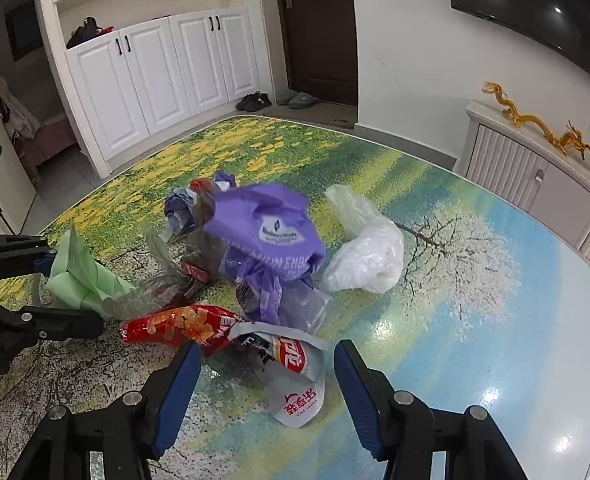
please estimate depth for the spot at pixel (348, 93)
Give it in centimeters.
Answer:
190.5
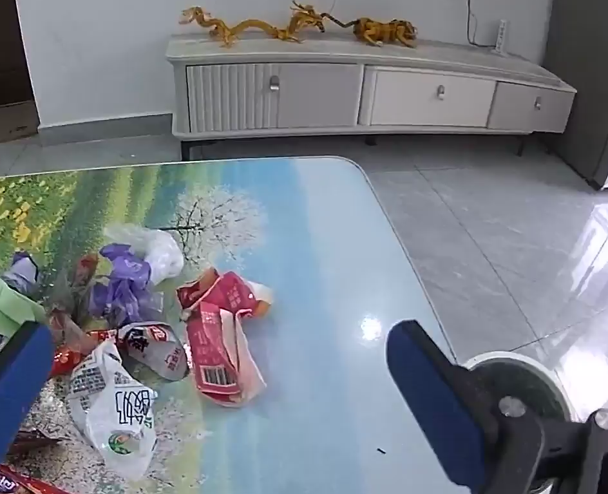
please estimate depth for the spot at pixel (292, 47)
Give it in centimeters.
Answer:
117.3
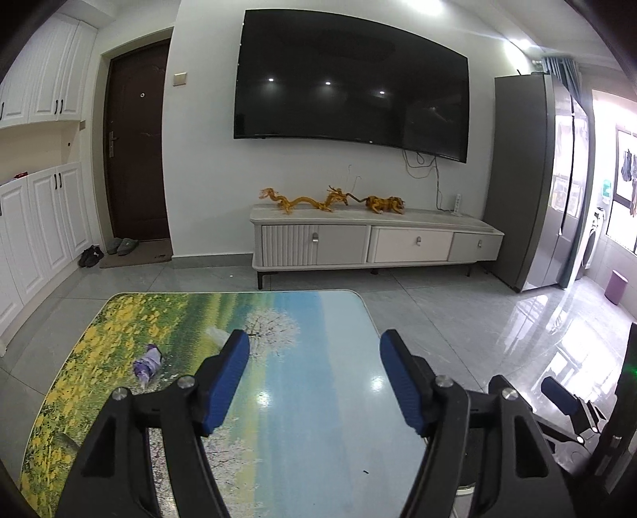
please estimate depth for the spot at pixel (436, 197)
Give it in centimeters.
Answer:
160.1
